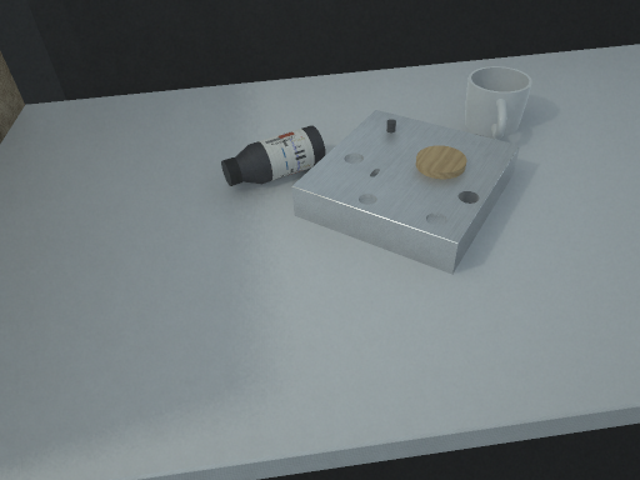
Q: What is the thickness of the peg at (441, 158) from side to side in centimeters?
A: 5.1
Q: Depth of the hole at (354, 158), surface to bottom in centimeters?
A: 0.5
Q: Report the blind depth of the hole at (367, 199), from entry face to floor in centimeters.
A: 0.4
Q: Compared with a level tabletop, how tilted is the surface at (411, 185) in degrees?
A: 0
